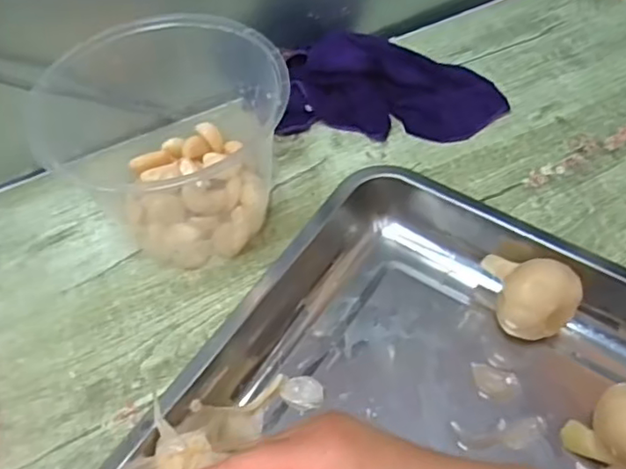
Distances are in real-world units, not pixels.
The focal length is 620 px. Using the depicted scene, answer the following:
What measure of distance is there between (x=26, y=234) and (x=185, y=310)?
0.539 ft

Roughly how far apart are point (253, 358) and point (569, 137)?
0.339 m

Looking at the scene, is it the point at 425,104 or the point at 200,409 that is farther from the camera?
the point at 425,104

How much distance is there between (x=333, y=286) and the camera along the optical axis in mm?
455

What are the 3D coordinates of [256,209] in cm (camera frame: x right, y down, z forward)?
(-4.4, -1.9, 48.1)

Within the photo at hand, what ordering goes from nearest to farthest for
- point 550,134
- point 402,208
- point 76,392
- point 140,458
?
point 140,458
point 76,392
point 402,208
point 550,134

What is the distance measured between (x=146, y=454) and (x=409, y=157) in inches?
12.63

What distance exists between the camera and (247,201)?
0.488 meters

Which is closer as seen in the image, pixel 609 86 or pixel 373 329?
pixel 373 329

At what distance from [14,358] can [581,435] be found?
386 millimetres

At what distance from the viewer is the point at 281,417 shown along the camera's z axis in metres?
0.404

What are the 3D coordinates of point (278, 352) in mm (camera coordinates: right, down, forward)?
(-24, 81, 422)

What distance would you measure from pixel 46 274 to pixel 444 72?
39.2 cm

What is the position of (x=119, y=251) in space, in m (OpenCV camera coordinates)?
(-0.155, 0.014, 0.501)

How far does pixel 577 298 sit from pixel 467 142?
19.2cm

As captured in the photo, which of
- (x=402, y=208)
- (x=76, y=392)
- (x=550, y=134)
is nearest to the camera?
(x=76, y=392)

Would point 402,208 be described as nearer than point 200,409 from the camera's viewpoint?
No

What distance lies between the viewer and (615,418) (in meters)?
0.355

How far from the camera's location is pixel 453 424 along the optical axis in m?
0.392

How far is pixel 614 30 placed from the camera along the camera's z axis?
24.54 inches

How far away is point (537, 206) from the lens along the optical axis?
1.636 feet

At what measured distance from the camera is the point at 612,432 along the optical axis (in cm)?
35.4

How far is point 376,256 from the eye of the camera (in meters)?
0.471
